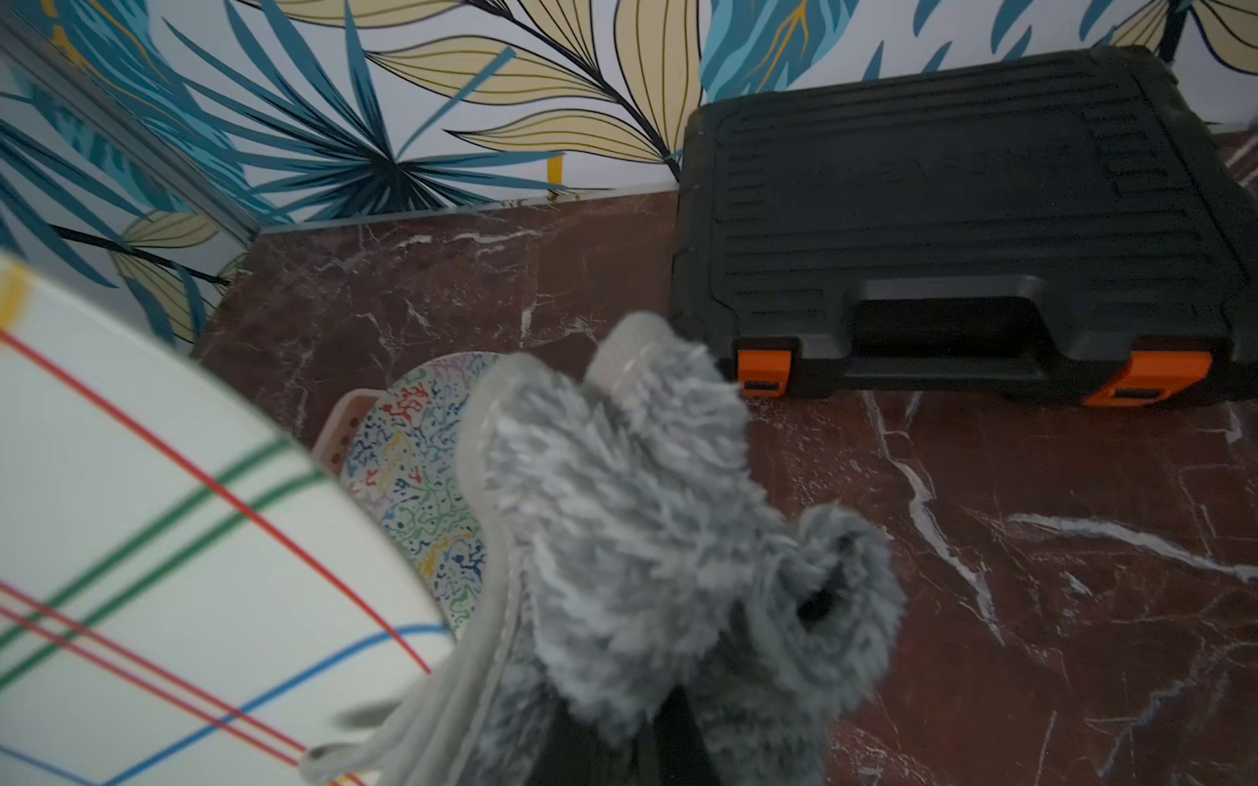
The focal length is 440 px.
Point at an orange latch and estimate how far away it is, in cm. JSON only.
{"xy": [762, 364], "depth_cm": 31.9}
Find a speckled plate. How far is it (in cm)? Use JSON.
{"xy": [400, 462], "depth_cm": 34.6}
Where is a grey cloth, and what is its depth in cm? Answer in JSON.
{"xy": [648, 604], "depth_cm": 6.6}
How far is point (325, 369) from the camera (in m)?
0.502
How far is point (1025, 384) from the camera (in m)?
0.290
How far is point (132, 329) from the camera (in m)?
0.070
